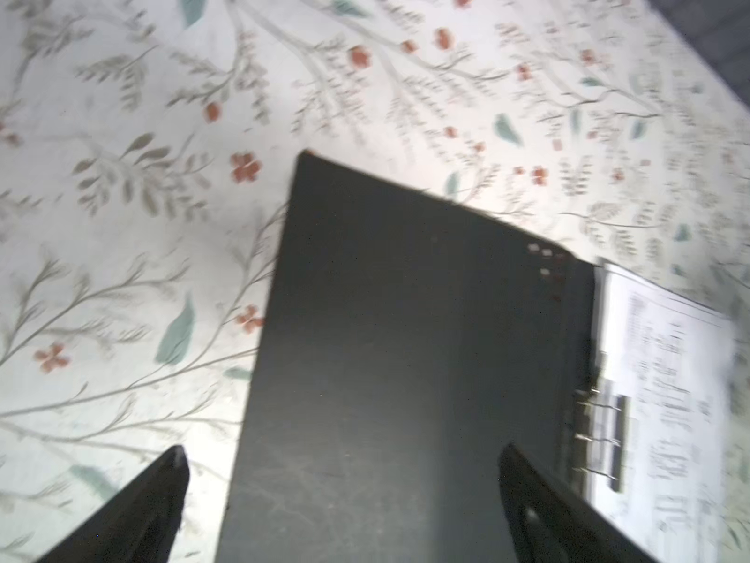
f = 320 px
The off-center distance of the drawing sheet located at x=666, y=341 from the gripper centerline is three hundred twenty-two millimetres right.
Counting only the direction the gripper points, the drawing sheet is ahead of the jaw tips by one hundred eighty-nine millimetres.
